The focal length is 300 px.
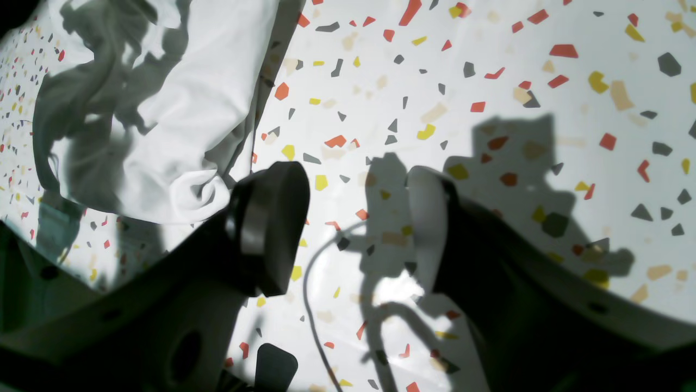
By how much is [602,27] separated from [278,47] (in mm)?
210

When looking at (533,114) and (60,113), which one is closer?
(533,114)

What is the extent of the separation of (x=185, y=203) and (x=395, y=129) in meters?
0.172

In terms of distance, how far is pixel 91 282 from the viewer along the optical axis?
0.292 m

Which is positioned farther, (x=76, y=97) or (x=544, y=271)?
(x=76, y=97)

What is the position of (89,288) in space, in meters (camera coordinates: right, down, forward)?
(-0.256, 0.092, 0.292)

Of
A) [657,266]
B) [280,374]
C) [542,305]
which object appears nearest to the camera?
[542,305]

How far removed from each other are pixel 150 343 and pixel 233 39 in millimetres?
233

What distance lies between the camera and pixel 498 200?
0.176m

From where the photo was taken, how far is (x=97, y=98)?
272 millimetres

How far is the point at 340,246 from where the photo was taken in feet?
0.690

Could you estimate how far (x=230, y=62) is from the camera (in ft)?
0.760

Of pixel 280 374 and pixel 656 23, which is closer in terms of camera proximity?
pixel 656 23

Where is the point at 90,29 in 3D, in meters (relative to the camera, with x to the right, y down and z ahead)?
(-0.234, -0.148, 0.267)

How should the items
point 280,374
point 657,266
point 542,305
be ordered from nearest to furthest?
point 542,305 < point 657,266 < point 280,374

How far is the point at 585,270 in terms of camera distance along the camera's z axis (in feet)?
0.514

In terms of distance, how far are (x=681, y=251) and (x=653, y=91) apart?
79 millimetres

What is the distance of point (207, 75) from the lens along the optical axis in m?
0.237

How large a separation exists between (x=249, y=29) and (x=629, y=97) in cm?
24.1

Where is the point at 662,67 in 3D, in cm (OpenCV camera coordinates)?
(15.5, -6.3, 15.0)

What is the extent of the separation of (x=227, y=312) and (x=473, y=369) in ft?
0.523

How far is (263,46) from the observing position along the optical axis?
0.229 metres

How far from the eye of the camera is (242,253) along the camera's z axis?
7.8cm
